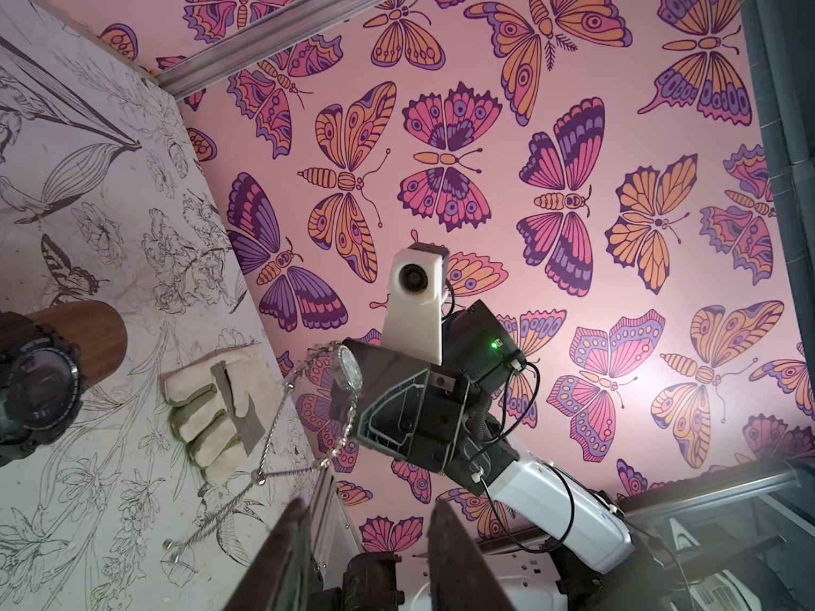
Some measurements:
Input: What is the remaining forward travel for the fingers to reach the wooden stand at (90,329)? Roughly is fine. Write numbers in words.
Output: Fourteen centimetres.
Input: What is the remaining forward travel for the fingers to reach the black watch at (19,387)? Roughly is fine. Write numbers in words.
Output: Seven centimetres.
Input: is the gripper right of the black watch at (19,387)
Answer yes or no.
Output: Yes.
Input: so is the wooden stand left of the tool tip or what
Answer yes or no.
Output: Yes.
